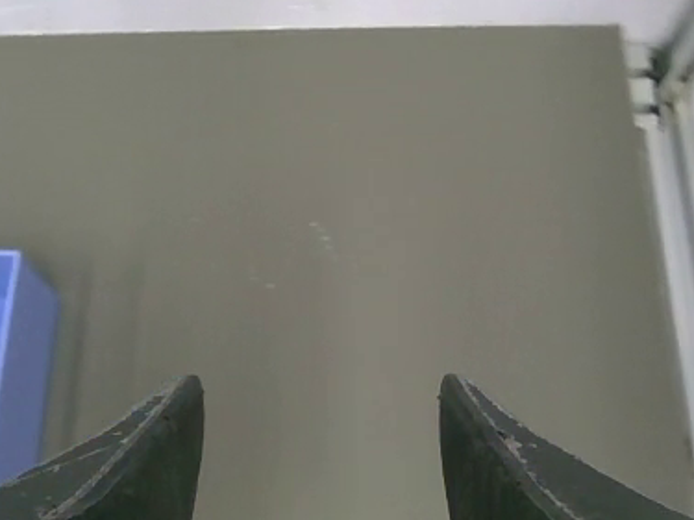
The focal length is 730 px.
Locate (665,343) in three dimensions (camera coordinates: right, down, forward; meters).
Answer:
(0.191, 0.050, 0.434)

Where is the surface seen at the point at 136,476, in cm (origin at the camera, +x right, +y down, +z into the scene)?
(-2.8, 2.9, 9.4)

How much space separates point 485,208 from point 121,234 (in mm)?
235

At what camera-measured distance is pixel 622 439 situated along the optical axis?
41.3cm

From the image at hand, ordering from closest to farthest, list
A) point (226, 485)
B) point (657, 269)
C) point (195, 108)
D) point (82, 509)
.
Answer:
1. point (82, 509)
2. point (226, 485)
3. point (657, 269)
4. point (195, 108)

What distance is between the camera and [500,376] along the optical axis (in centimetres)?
42.8

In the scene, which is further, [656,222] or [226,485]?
[656,222]

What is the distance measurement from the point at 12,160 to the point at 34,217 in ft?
0.157

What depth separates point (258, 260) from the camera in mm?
457

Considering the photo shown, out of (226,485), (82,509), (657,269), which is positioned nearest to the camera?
(82,509)

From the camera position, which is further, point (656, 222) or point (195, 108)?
point (195, 108)

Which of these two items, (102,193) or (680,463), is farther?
(102,193)

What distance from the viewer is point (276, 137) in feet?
1.607

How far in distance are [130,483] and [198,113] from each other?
0.432m

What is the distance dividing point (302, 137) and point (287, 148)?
0.013 meters

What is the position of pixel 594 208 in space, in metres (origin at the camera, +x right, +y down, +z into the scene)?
(0.159, -0.033, 0.467)

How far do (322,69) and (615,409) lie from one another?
0.293m

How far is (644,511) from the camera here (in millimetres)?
79

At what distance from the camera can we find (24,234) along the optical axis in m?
0.467

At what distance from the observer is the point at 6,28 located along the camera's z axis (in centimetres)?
52.2

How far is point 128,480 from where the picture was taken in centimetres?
9.1

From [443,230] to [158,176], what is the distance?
19.0cm

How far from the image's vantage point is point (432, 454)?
1.349ft
